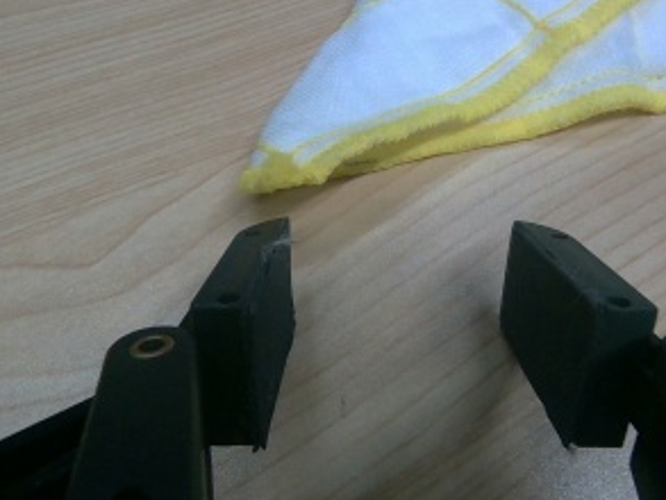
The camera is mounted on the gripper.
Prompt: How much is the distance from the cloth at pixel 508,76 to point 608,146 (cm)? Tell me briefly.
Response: Best guess: 3.3cm.

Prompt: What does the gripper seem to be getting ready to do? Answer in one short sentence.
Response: It seems to be getting ready to pick up or move the white cloth with yellow edging.

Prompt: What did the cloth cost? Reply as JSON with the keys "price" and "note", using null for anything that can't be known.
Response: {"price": null, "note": "The photo doesn't show what the cloth cost."}

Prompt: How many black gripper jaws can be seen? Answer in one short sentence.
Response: Two black gripper jaws can be seen.

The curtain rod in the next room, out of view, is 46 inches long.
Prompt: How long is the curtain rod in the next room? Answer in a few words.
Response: 46 inches

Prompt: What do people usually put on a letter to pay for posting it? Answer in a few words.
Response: A postage stamp

